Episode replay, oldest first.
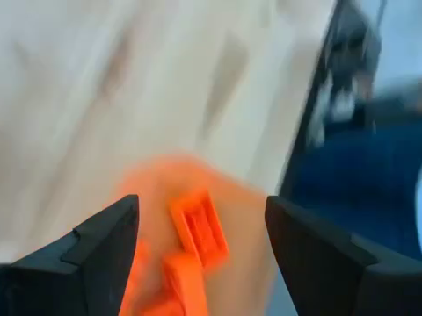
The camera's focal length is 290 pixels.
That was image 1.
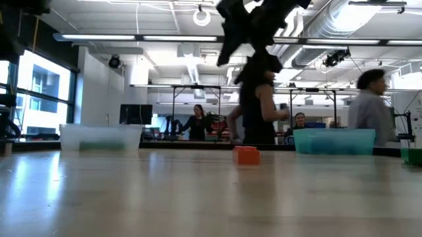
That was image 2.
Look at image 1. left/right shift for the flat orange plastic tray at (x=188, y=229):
left 0.5 cm
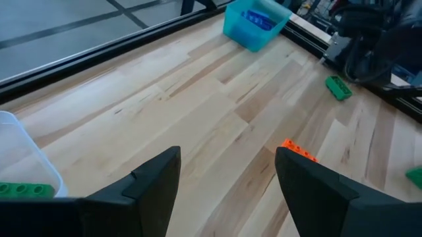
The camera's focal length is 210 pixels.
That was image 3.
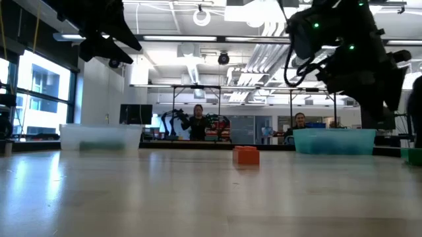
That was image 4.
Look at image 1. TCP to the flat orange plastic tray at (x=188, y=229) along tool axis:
10.3 cm
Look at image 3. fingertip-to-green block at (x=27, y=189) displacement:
left 21.0 cm, down 9.2 cm, forward 9.0 cm
